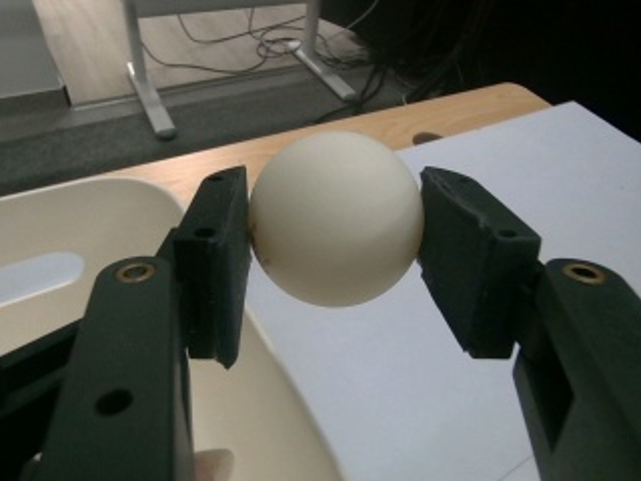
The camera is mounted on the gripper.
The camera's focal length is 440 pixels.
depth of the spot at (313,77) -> 2.02 meters
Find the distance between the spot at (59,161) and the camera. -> 1.40 meters
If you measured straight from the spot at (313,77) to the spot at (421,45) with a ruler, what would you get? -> 0.50 meters
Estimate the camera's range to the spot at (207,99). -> 1.77 meters
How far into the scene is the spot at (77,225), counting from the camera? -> 0.20 meters
